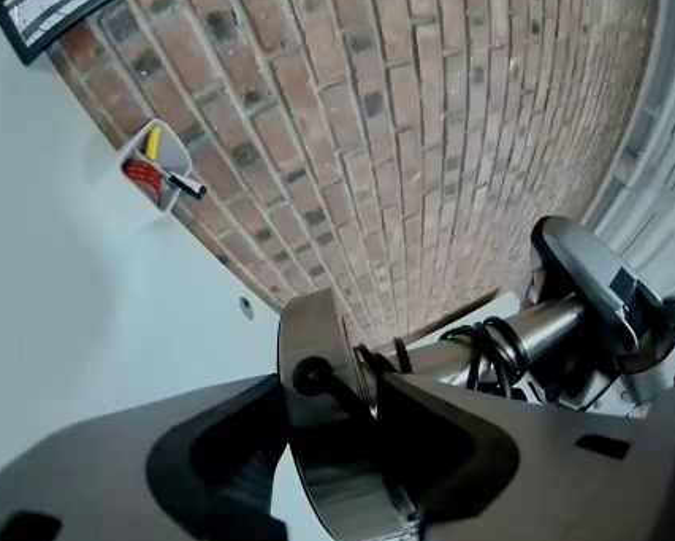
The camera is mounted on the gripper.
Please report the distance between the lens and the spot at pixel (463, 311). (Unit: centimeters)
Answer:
~147.9 centimeters.
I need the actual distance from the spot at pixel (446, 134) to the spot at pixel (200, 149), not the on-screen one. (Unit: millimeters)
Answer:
~469 millimeters.
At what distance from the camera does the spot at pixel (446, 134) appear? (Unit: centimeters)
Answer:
~43.5 centimeters.
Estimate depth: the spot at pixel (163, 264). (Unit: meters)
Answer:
~0.307 meters.
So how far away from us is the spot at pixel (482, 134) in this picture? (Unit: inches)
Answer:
~18.1 inches.
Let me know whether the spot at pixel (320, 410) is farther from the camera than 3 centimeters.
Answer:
Yes.
